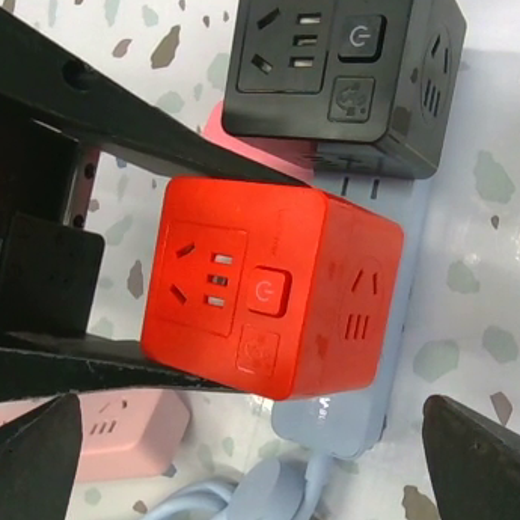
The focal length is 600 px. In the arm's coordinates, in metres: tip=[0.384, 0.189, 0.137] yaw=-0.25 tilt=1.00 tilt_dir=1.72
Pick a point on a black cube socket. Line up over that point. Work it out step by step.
Black cube socket: pixel (345, 55)
Going straight down, the gripper lands at: (305, 400)
Error right in the image ≈ 0.012 m
Error up in the image ≈ 0.101 m
Image right, in the arm's axes = (cos(yaw), sin(yaw)) = (cos(-0.25), sin(-0.25)) = (0.969, -0.247)
Image up, in the arm's axes = (-sin(yaw), cos(yaw)) = (0.247, 0.969)
Move = error right × image right + error up × image up = 0.012 × (0.969, -0.247) + 0.101 × (0.247, 0.969) = (0.037, 0.095) m
New position = tip + move = (0.384, 0.189) + (0.037, 0.095) = (0.421, 0.284) m
Distance to move = √(0.037² + 0.095²) = 0.102 m
Already lined up (within 0.02 m)? 0.102 ≥ 0.02, so no
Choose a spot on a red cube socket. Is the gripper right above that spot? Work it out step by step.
Red cube socket: pixel (269, 299)
Going straight down, the gripper lands at: (305, 400)
Error right in the image ≈ -0.002 m
Error up in the image ≈ 0.029 m
Image right, in the arm's axes = (cos(yaw), sin(yaw)) = (cos(-0.25), sin(-0.25)) = (0.969, -0.247)
Image up, in the arm's axes = (-sin(yaw), cos(yaw)) = (0.247, 0.969)
Move = error right × image right + error up × image up = -0.002 × (0.969, -0.247) + 0.029 × (0.247, 0.969) = (0.005, 0.029) m
New position = tip + move = (0.384, 0.189) + (0.005, 0.029) = (0.389, 0.218) m
Distance to move = √(0.005² + 0.029²) = 0.029 m
Lined up (within 0.02 m)? 0.029 ≥ 0.02, so no
